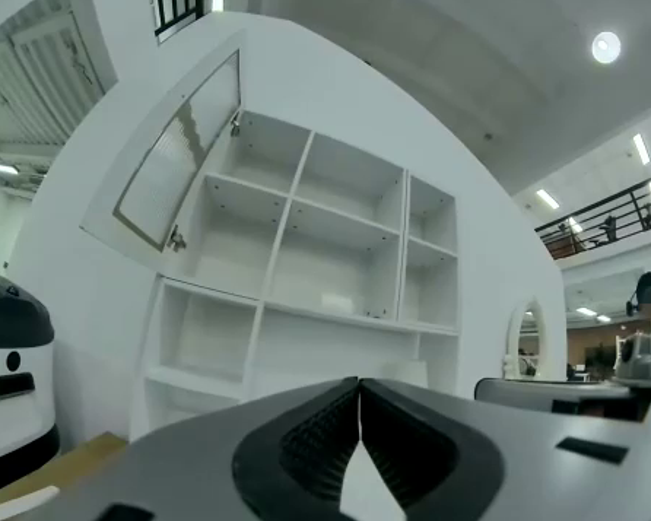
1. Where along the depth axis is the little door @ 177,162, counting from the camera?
I'd say 0.462 metres.
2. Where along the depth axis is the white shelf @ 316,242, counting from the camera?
I'd say 0.922 metres.
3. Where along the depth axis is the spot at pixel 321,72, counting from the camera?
I'd say 1.290 metres.
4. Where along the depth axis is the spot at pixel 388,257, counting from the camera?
I'd say 0.789 metres.
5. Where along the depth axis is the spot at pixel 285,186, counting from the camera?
I'd say 0.952 metres.
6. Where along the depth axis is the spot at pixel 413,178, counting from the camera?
I'd say 0.858 metres.
